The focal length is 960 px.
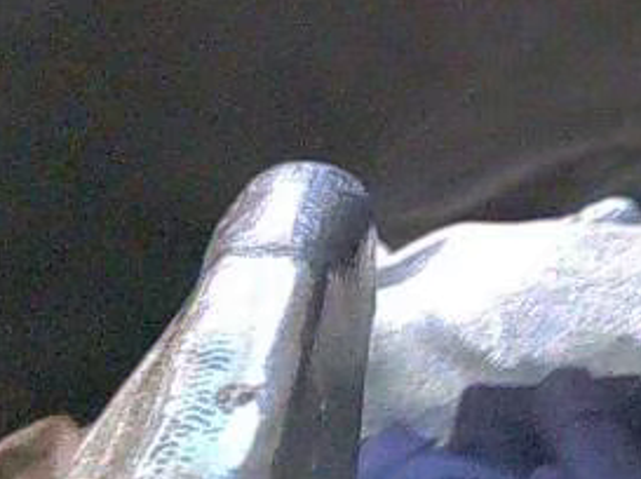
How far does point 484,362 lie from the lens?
281 mm

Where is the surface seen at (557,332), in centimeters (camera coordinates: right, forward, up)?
(6.8, 27.3, -2.7)

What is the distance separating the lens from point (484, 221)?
0.32 meters

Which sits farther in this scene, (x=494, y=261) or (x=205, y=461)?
(x=494, y=261)

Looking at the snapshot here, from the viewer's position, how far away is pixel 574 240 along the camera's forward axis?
28.1cm

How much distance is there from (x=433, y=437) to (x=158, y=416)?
0.23 meters

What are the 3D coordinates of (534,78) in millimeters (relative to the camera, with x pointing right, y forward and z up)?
(65, 284, 49)

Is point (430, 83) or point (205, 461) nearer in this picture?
point (205, 461)

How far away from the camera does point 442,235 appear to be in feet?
1.02

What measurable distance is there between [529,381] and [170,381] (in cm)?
21.9

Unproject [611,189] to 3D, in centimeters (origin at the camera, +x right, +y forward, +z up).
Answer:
(9.2, 29.4, 1.5)

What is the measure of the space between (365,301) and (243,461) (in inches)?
1.22

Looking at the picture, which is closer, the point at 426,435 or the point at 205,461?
the point at 205,461

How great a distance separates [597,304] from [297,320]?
0.22m

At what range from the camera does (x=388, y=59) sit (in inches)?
11.46

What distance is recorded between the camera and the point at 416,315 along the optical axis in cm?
29.5

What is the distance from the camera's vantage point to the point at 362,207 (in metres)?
0.09

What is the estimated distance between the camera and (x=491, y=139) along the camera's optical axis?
1.008 ft

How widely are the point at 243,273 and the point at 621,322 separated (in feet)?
0.70

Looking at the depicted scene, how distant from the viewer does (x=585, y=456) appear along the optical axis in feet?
0.73

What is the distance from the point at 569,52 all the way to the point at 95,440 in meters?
0.23
